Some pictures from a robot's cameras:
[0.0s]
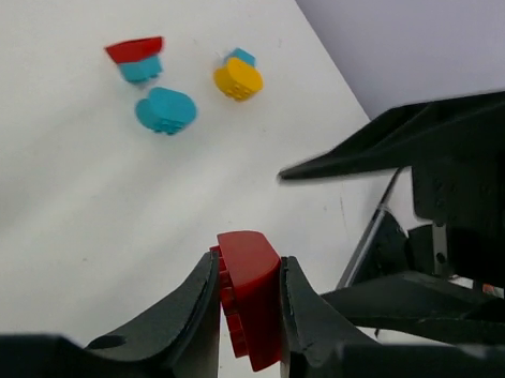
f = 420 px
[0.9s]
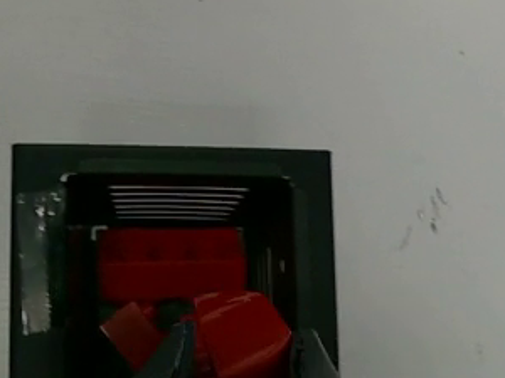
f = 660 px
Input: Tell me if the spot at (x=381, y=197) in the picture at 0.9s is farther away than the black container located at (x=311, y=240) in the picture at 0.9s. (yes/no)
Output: Yes.
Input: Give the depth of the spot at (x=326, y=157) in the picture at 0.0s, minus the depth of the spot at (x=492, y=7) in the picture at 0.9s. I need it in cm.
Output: -23.0
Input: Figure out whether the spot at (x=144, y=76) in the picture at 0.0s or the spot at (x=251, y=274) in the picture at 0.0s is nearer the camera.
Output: spot at (x=251, y=274) in the picture at 0.0s
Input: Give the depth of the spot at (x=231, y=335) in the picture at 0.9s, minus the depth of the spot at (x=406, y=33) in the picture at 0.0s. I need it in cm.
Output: -62.4
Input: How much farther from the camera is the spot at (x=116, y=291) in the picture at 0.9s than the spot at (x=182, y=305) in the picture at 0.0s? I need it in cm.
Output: 18.3
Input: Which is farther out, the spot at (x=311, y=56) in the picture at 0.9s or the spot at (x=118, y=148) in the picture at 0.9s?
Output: spot at (x=311, y=56) in the picture at 0.9s
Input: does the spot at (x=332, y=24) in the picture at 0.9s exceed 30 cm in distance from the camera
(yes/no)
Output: Yes.
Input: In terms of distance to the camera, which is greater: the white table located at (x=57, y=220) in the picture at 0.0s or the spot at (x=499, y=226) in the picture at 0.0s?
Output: white table located at (x=57, y=220) in the picture at 0.0s
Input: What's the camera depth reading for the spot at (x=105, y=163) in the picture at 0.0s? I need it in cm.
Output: 44.3
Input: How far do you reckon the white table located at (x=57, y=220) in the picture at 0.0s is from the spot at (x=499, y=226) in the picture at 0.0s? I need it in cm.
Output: 36.2
